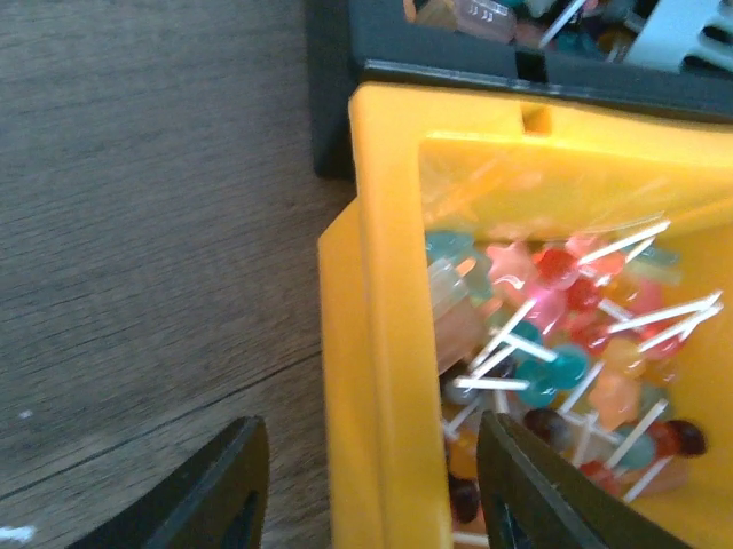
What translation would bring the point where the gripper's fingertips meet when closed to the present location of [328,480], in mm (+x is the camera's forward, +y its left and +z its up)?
(43, 14, -28)

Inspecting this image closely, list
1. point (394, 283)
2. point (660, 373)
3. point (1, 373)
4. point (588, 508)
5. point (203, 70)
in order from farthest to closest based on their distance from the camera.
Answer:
point (660, 373) > point (203, 70) > point (1, 373) > point (394, 283) > point (588, 508)

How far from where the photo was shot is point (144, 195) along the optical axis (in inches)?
5.24

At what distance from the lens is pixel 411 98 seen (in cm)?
9.2

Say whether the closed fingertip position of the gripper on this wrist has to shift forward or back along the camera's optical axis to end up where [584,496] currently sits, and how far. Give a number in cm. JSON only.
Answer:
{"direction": "back", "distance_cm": 3.6}

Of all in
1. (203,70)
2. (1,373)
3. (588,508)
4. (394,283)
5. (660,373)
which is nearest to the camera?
(588,508)

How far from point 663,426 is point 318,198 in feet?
0.486

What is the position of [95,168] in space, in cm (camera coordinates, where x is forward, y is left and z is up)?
(13.0, 8.1, 3.2)

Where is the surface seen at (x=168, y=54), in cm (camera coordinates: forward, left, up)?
(14.1, 6.4, 7.1)

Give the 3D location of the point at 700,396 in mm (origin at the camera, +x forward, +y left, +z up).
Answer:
(163, -121, -43)

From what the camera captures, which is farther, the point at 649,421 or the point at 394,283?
the point at 649,421

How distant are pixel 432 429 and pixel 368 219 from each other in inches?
1.60

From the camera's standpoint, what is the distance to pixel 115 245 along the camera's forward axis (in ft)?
0.422

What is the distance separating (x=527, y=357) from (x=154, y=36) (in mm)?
158

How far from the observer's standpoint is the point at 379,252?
8.5cm

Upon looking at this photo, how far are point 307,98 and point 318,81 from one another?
0.016 m

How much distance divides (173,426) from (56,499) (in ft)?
0.105

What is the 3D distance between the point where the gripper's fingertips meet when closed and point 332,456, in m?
0.045

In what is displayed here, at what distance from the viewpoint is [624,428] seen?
0.158 metres

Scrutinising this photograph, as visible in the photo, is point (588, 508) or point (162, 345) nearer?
point (588, 508)

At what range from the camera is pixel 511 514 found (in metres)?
0.079

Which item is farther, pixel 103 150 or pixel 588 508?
pixel 103 150

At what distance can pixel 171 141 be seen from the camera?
0.452ft

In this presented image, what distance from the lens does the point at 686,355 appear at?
0.168 m

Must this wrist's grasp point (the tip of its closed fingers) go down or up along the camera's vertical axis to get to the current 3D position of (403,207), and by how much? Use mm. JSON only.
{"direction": "up", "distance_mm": 48}

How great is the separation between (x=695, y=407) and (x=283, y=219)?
164mm

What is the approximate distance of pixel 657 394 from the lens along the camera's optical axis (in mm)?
167
